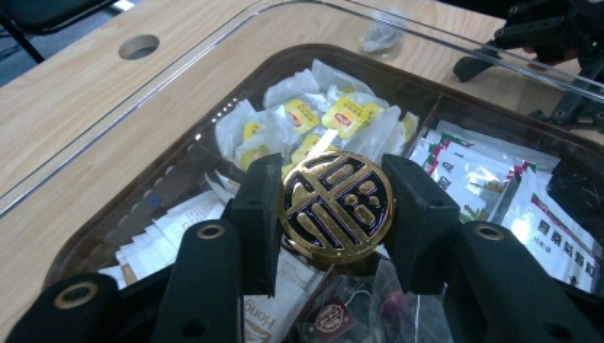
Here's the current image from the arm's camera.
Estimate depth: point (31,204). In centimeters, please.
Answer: around 26.6 centimetres
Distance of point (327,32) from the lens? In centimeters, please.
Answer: around 36.3 centimetres
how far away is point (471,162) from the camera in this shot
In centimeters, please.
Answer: around 20.9 centimetres
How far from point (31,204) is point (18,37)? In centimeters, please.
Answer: around 82.0 centimetres
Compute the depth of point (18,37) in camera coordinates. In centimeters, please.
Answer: around 80.2 centimetres
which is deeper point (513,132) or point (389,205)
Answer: point (513,132)
